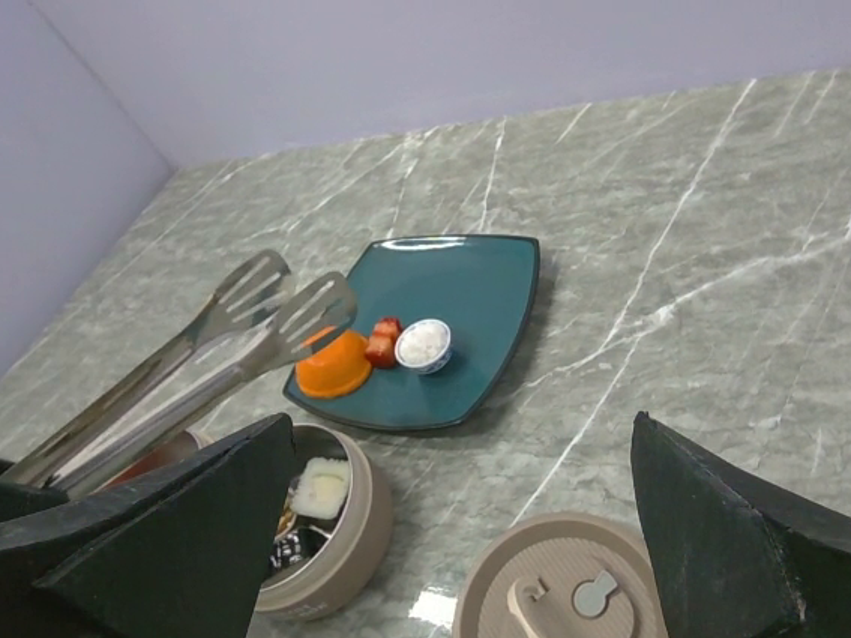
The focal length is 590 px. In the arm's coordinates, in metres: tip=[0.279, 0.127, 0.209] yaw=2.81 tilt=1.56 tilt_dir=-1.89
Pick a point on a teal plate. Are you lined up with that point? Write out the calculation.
Teal plate: pixel (470, 281)
Going straight down, the gripper lands at: (612, 623)
Gap right in the image ≈ -0.079 m
Gap up in the image ≈ 0.264 m
Image right, in the arm's axes = (cos(yaw), sin(yaw)) = (cos(2.81), sin(2.81)) = (-0.946, 0.326)
Image up, in the arm's axes = (-sin(yaw), cos(yaw)) = (-0.326, -0.946)
Move = gap right * image right + gap up * image up = -0.079 * (-0.946, 0.326) + 0.264 * (-0.326, -0.946) = (-0.011, -0.275) m
New position = tip + move = (0.279, 0.127) + (-0.011, -0.275) = (0.268, -0.148) m
Length of the move = sqrt((-0.011)^2 + (-0.275)^2) = 0.275 m
Lined up (within 0.02 m)? 0.275 >= 0.02, so no
